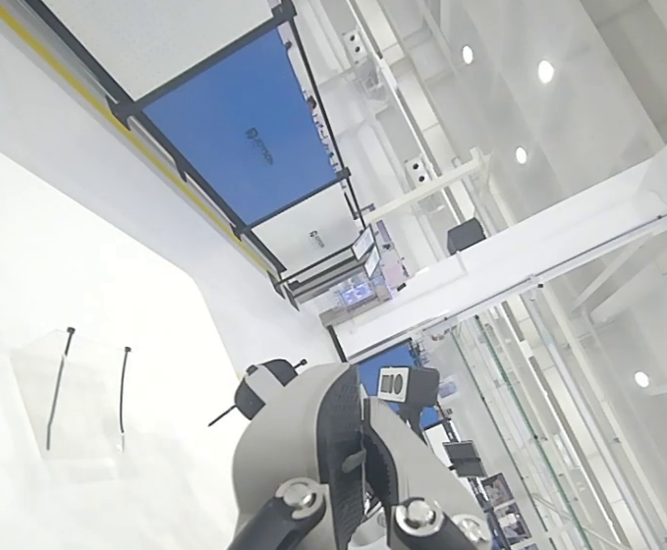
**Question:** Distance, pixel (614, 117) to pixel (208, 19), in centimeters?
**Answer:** ~271.2 cm

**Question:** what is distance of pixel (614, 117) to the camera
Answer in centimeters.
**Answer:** ~322.8 cm

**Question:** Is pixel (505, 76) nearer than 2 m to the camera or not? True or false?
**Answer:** false

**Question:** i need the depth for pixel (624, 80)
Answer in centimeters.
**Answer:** ~310.9 cm

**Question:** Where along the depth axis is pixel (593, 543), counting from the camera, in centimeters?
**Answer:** ~382.3 cm

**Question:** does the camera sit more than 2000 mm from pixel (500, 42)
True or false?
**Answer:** true

